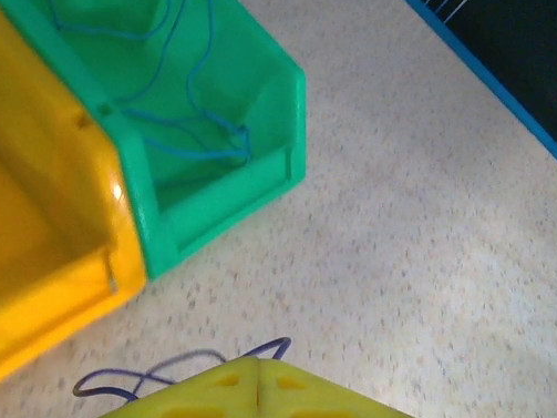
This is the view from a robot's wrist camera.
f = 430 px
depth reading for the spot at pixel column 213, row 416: 7 centimetres.
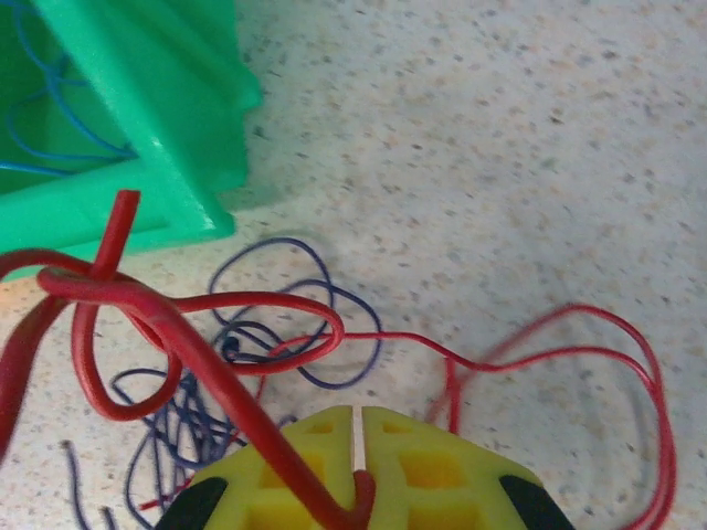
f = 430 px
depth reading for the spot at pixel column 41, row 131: 19 centimetres.
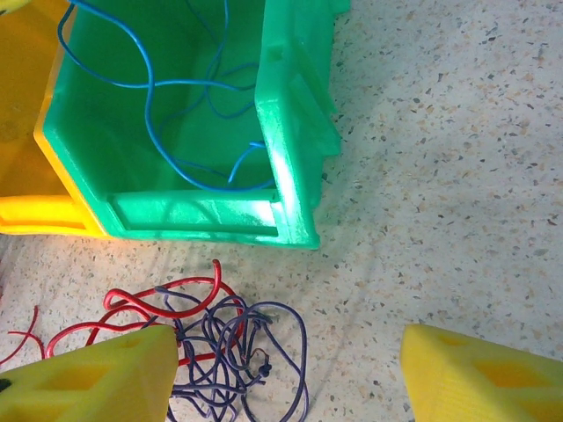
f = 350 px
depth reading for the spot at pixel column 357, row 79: 19 centimetres.
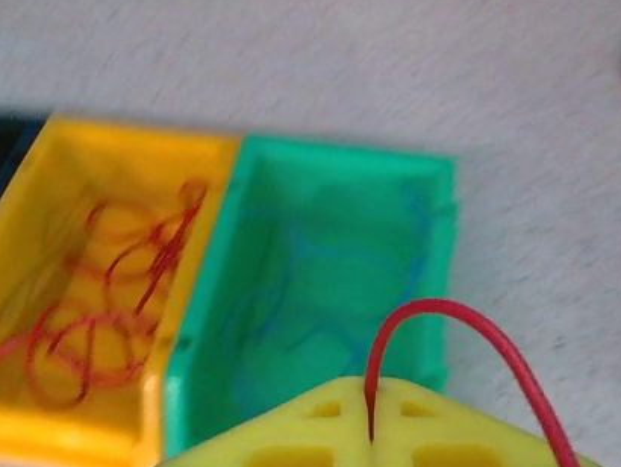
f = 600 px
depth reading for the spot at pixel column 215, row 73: 48 centimetres.
